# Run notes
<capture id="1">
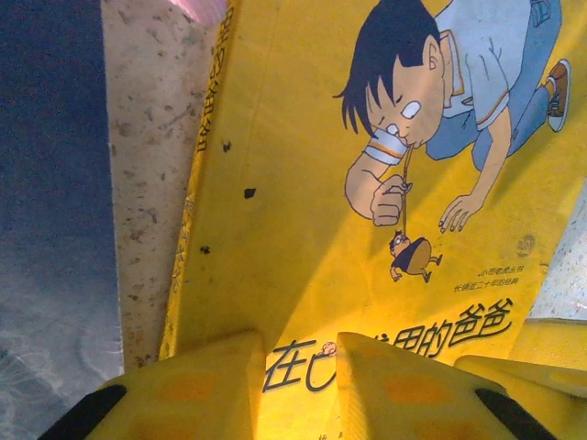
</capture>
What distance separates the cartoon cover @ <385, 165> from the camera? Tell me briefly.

9.4 centimeters.

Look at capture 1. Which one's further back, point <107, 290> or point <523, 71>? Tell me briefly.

Point <523, 71> is deeper.

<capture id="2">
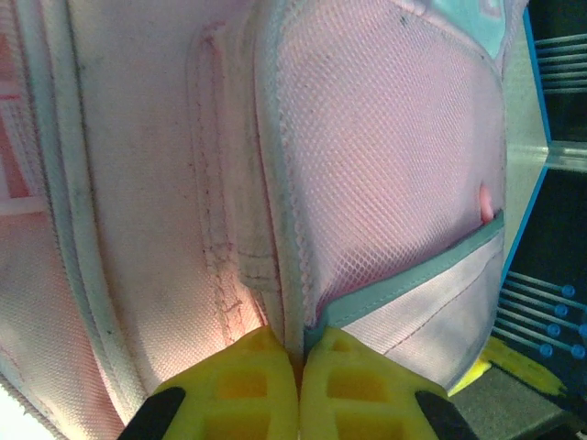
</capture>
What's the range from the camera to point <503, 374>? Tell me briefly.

18.8 centimeters.

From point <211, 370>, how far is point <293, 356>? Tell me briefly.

Around 1.7 centimeters, point to point.

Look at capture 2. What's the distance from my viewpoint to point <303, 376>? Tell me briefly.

Somewhere near 6.6 centimeters.

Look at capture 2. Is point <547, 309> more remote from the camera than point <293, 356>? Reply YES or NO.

YES.

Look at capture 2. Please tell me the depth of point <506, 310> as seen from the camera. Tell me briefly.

Its depth is about 66.3 centimeters.

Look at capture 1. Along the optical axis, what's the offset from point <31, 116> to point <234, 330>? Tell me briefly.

Close to 3.3 centimeters.

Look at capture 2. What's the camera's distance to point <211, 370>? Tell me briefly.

The depth is 6.9 centimeters.

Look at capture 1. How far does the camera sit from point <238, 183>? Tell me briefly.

7.6 centimeters, roughly.

